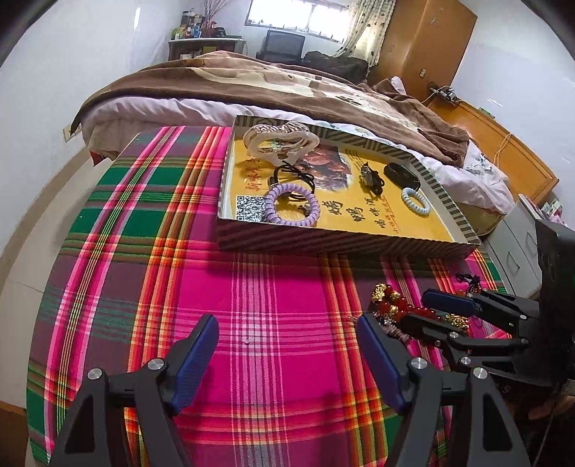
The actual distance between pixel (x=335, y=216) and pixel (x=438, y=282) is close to 140 mm.
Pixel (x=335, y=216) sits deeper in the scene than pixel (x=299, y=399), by 121 mm.
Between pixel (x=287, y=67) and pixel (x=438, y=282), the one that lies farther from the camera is pixel (x=287, y=67).
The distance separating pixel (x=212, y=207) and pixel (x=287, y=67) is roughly 1806 mm.
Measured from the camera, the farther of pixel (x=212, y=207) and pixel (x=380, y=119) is pixel (x=380, y=119).
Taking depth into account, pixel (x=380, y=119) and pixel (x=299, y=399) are 1086 mm apart.
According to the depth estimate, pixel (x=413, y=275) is 213 mm from the camera.
